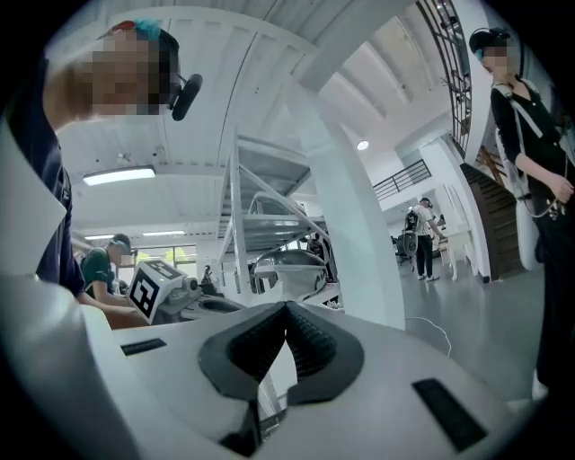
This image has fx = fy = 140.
Check which of the point at 379,169 and the point at 319,285 is farther from the camera. the point at 379,169
What is the distance between the camera and the point at 270,148? 771 mm
does the point at 384,163 sit closer to the lens than the point at 322,232 does no
Please compute the straight-line distance between the point at 379,169 and the point at 270,148. 6558 mm
